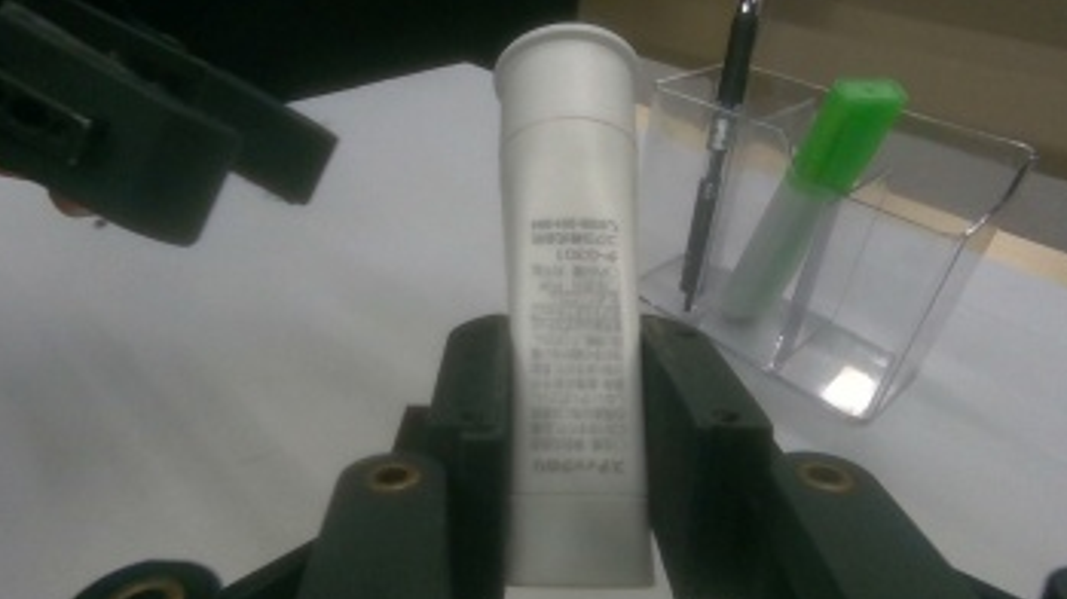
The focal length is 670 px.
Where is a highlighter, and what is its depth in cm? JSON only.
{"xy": [863, 105], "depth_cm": 21.2}
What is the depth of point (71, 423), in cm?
24.4
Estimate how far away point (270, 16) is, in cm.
109.0
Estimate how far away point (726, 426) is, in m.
0.068
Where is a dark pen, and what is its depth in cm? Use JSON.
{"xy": [732, 87], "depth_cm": 29.0}
